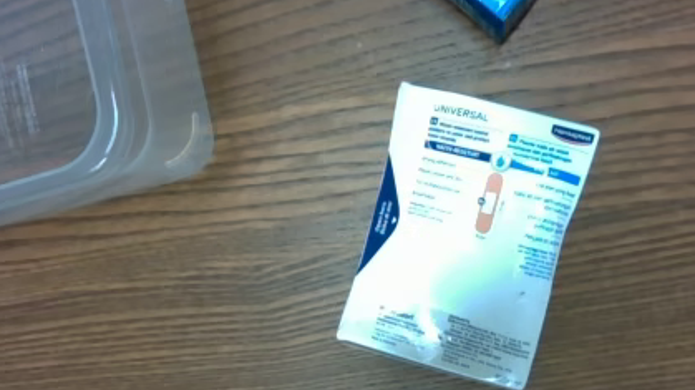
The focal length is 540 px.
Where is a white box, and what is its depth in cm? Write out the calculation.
Location: (488, 161)
Edge pixels: (434, 367), (501, 107)
Span in the image = sqrt((501 - 434)**2 + (367 - 107)**2) = 268 px
True span ~ 10.6 cm
Depth = focal length * true span / span in the image = 540 * 10.6 / 268 = 21.4 cm
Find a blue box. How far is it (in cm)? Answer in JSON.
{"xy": [493, 7], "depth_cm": 21.2}
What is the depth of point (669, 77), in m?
0.23
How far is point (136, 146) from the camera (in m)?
0.18
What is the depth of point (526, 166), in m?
0.21
